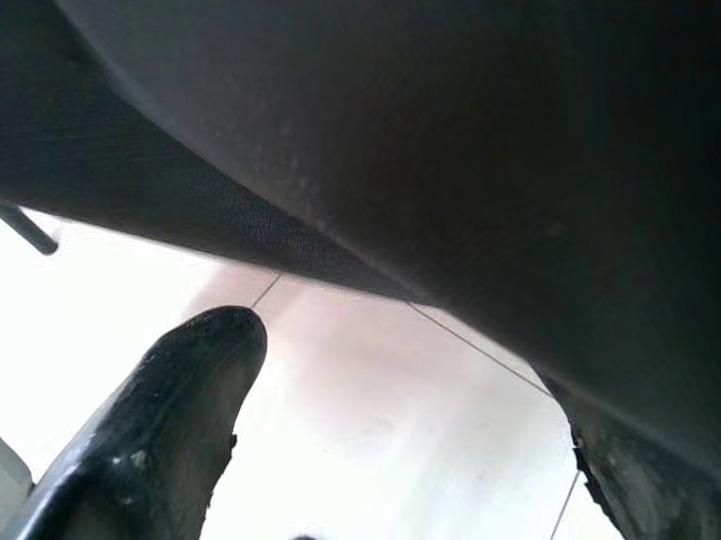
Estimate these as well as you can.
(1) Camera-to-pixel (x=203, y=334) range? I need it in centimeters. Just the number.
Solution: 8.1
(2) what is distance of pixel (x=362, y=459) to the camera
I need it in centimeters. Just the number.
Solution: 68.7
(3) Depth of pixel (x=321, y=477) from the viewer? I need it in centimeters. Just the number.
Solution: 66.9
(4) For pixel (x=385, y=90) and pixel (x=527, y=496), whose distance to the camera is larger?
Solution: pixel (x=527, y=496)
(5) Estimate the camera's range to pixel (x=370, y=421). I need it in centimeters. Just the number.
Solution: 71.6
